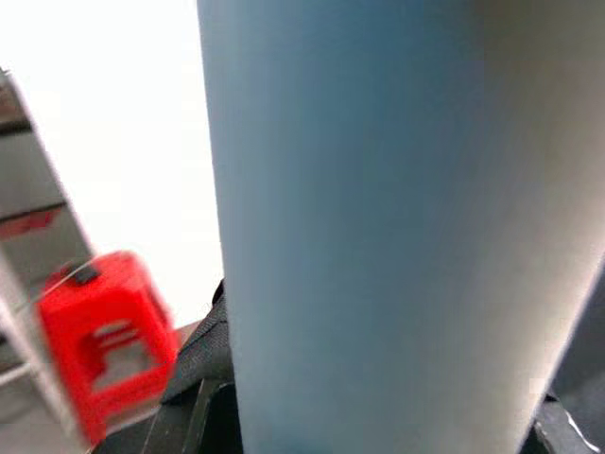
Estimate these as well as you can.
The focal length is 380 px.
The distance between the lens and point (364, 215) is two inches.
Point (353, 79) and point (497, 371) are two inches apart.
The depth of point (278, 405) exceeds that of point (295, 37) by one inch.
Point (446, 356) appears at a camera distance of two inches.
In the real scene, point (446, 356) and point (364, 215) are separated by one inch, point to point.
